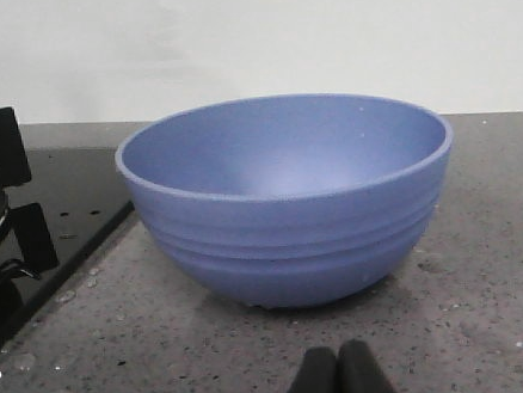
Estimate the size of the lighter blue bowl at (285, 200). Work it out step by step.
True size ≈ 12.4 cm
Edges: (135, 206), (437, 196)
Apparent size = √((437 - 135)² + (206 - 196)²) = 302 px
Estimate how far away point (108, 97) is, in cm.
58.5
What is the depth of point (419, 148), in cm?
29.6
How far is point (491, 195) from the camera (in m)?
0.39
